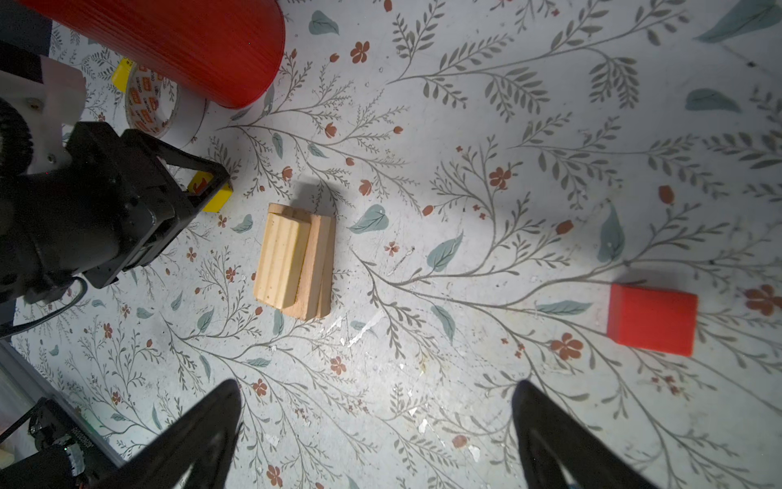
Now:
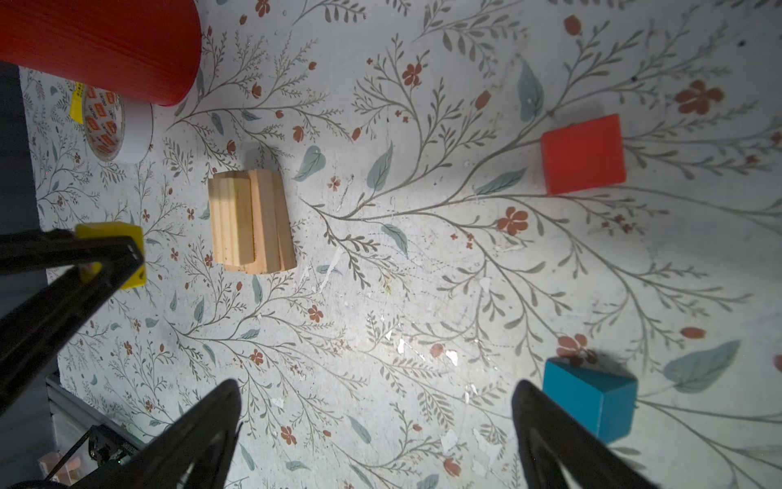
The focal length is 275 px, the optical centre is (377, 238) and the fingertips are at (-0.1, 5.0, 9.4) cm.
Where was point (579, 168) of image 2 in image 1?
[650, 330]
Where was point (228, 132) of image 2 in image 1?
[288, 157]
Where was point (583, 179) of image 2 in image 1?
[650, 340]
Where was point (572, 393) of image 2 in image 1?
out of view
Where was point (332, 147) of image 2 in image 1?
[398, 213]
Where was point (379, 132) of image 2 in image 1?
[452, 217]
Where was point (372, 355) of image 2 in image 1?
[389, 425]
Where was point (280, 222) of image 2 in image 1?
[326, 268]
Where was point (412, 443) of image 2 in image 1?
out of view
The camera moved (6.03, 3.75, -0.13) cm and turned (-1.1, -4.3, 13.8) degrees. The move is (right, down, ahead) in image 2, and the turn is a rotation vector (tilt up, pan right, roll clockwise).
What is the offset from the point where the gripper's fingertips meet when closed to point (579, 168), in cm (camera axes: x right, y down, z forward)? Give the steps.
In image 1: (650, 330)
Lens distortion: small
Corrected for the turn = (650, 330) rotated by (1.1, 4.3, -13.8) degrees = (708, 256)
Parallax in x = 708 − 579 = 129 px
Pixels from centre = 708 − 377 = 331 px
Depth = (focal length × move right − pixels from centre × move ahead) / parallax = (275 × 6.03 − 331 × (-0.13)) / 129 = (1658.25 − (-43.03)) / 129 = 1701.28 / 129 = 13.2 cm
Right of the camera ≈ 9.8 cm
Down from the camera ≈ -3.1 cm
Offset = (right, down, depth) − fingertips = (9.8, -3.1, 13.2) − (-0.1, 5.0, 9.4) = (9.9, -8.1, 3.8) cm
Would closing now pinch that exact spot? no
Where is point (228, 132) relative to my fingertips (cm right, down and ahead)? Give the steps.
In image 1: (288, 157)
Lens distortion: small
Corrected for the turn = (288, 157) rotated by (1.1, 4.3, -13.8) degrees = (293, 174)
Parallax in x = 293 − 228 = 65 px
Pixels from centre = 293 − 377 = -84 px
Depth = (focal length × move right − pixels from centre × move ahead) / parallax = (275 × 6.03 − (-84) × (-0.13)) / 65 = (1658.25 − 10.92) / 65 = 1647.33 / 65 = 25.3 cm
Right of the camera ≈ -13.6 cm
Down from the camera ≈ -9.2 cm
Offset = (right, down, depth) − fingertips = (-13.6, -9.2, 25.3) − (-0.1, 5.0, 9.4) = (-13.5, -14.2, 15.9) cm
Would closing now pinch that exact spot? no
